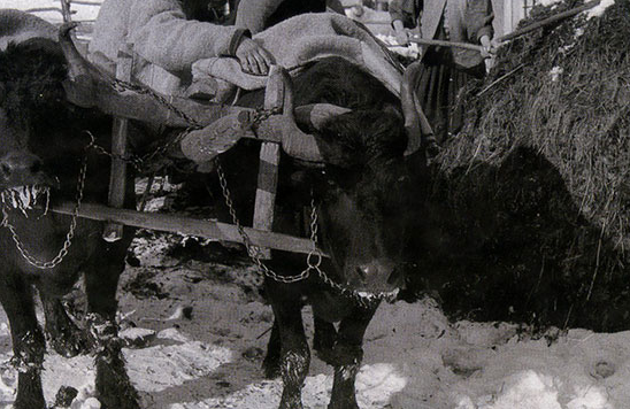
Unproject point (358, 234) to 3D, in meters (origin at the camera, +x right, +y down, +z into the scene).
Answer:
(0.18, 0.13, 3.91)

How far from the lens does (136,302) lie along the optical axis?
6.48 meters

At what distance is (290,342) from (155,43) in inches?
65.0

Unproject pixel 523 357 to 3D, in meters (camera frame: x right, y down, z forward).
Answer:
(1.21, 0.89, 5.51)

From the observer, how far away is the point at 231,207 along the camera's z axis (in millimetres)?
4158

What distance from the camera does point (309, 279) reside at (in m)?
4.32

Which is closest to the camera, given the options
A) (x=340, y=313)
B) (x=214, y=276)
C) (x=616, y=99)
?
(x=340, y=313)

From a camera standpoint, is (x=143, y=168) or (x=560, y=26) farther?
(x=560, y=26)

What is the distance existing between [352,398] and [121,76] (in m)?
2.04

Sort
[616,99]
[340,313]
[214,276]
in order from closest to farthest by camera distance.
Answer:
[340,313]
[616,99]
[214,276]

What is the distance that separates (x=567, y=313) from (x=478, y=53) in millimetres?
1923

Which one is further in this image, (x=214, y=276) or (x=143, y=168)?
(x=214, y=276)

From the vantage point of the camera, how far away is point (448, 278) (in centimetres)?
619

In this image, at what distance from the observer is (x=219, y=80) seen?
465cm

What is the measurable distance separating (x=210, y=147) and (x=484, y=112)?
246 cm

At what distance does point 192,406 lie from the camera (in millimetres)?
4828

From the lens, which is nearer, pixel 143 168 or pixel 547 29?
pixel 143 168

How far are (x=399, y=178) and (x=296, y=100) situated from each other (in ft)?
2.01

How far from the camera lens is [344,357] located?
4529mm

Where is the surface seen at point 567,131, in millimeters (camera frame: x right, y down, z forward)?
(1430, -415, 5404)

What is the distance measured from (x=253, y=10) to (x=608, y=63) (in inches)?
79.9

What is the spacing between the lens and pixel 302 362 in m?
4.43

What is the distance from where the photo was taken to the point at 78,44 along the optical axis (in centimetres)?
486
